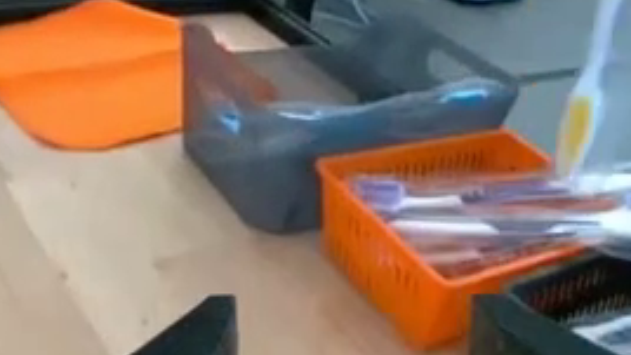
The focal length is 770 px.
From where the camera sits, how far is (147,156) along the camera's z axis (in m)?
0.496

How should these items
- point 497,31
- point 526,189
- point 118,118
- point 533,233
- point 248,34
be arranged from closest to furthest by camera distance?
1. point 533,233
2. point 526,189
3. point 118,118
4. point 248,34
5. point 497,31

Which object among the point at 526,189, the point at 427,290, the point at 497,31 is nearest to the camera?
the point at 427,290

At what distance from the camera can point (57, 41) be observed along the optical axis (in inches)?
23.38

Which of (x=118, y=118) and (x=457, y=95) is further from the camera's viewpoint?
(x=118, y=118)

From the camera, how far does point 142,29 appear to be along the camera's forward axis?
25.05 inches

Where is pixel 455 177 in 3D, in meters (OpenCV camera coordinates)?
(0.081, 0.000, 0.451)

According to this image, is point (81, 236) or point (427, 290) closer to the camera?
point (427, 290)

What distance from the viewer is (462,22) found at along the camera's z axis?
3559 mm

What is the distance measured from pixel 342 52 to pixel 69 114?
20.5cm

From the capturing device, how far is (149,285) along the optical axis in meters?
0.394

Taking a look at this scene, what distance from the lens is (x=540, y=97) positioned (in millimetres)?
2981

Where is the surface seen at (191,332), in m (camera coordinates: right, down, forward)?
(-0.015, 0.018, 0.089)

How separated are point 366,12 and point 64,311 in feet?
9.982

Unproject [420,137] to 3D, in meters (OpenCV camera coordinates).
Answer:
(0.062, -0.024, 0.463)

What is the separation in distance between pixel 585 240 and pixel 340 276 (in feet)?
0.431

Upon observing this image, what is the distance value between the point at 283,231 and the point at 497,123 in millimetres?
158

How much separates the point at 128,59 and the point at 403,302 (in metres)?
0.319

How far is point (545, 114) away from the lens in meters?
2.859

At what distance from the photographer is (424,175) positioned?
0.456m

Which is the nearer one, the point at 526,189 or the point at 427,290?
the point at 427,290

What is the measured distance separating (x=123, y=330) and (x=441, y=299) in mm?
153

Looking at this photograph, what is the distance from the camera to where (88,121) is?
0.512 m
